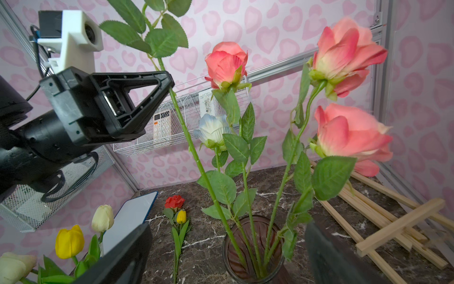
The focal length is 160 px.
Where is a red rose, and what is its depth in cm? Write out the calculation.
Location: (174, 202)
Opposite edges: (165, 201), (184, 201)
Size in the image = 184 - 165 = 19 px
Real size ~ 7.7 cm
Distance = focal length * real size / size in the image = 160 * 7.7 / 19 = 64.8 cm
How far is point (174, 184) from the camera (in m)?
0.887
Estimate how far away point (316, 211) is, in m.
0.472
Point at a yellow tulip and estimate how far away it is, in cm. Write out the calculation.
Location: (70, 241)
Opposite edges: (64, 229), (73, 256)
Size in the image = sqrt((73 - 64)**2 + (256 - 229)**2) = 28 px
Real size ~ 4.3 cm
Distance = focal length * real size / size in the image = 160 * 4.3 / 28 = 24.6 cm
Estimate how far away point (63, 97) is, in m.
0.144
